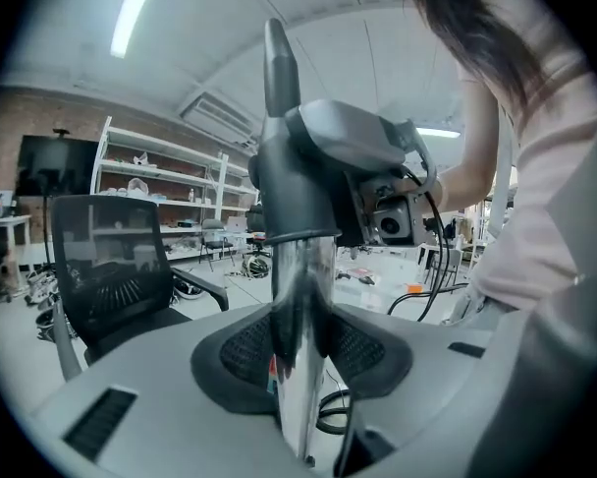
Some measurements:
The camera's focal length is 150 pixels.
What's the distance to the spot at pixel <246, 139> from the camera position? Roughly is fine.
~10 ft.

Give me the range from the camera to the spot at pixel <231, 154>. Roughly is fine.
~11 ft.

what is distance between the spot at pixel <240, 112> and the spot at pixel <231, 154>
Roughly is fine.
~4 ft.

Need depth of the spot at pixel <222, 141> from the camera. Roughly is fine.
~10 ft.

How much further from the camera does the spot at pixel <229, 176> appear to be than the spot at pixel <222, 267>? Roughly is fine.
~3 ft.

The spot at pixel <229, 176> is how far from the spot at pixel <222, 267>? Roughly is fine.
~8 ft.

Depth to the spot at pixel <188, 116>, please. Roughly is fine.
~6 ft.

